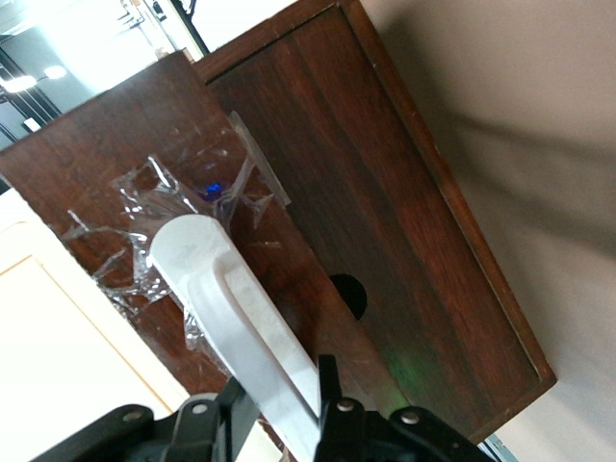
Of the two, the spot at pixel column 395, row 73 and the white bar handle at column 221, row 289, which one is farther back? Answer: the spot at pixel column 395, row 73
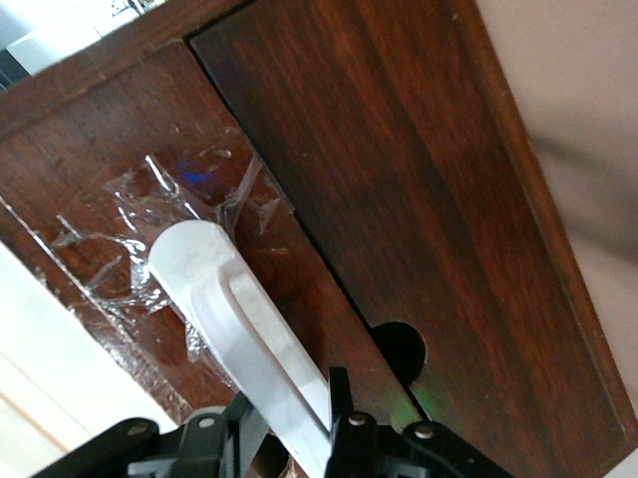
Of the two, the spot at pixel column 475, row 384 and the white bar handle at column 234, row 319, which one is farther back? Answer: the spot at pixel column 475, row 384
